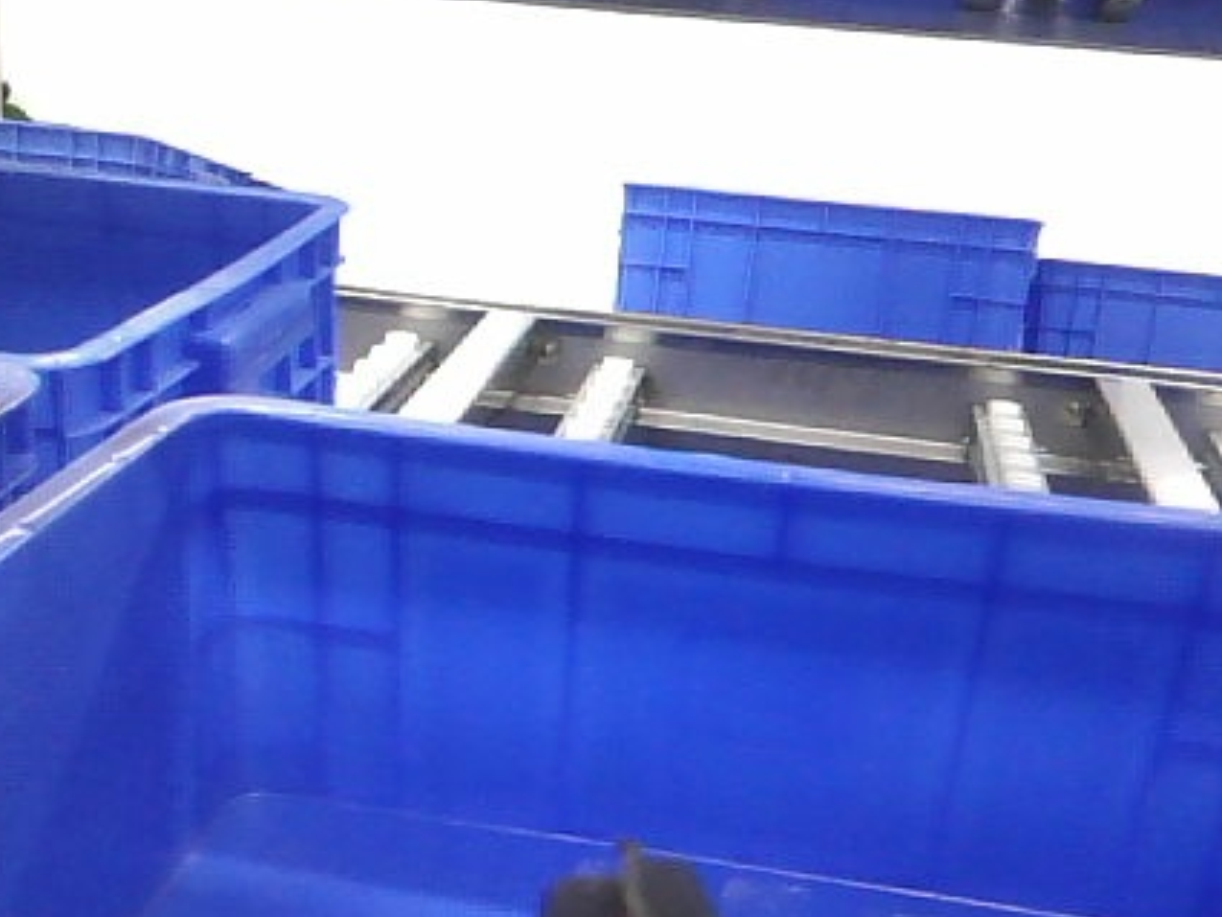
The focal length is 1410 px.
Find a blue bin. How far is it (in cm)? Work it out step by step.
Location: (740, 260)
Edge pixels: (623, 249), (1027, 285)
Size in the image = sqrt((1027 - 623)**2 + (285 - 249)**2) = 406 px
True size ~ 41.2 cm
Depth = focal length * true size / size in the image = 1410 * 41.2 / 406 = 143.1 cm
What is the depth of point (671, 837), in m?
0.527
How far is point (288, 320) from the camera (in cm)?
70.2
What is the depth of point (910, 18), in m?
1.954
